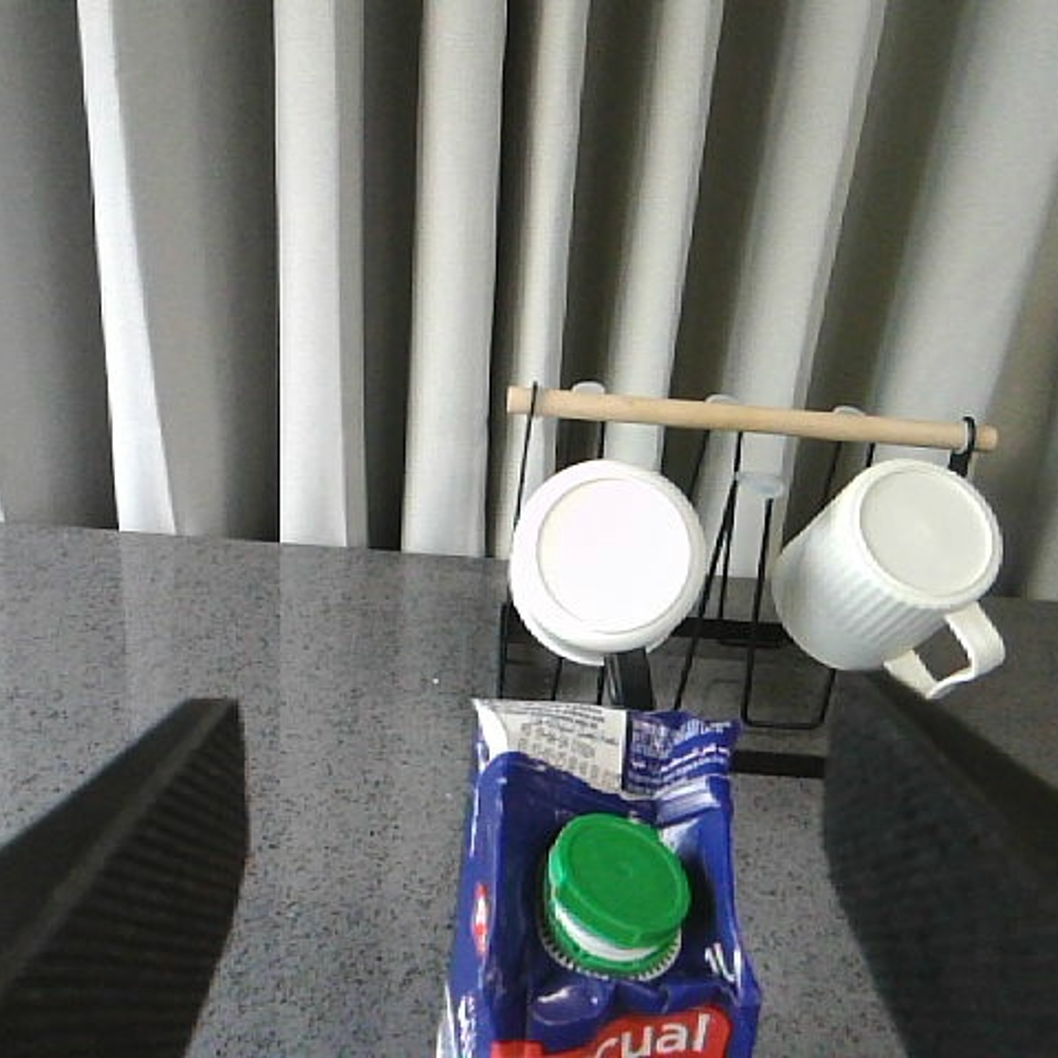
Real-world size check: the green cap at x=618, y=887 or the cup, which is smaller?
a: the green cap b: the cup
a

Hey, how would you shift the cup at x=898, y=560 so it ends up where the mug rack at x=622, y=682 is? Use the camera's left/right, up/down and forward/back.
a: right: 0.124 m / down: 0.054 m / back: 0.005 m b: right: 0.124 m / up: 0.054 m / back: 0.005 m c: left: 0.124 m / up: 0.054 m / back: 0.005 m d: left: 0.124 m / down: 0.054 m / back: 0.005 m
d

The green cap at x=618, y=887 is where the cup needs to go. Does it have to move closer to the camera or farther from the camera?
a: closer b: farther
a

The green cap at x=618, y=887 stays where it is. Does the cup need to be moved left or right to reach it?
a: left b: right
a

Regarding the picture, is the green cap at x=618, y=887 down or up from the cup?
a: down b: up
a

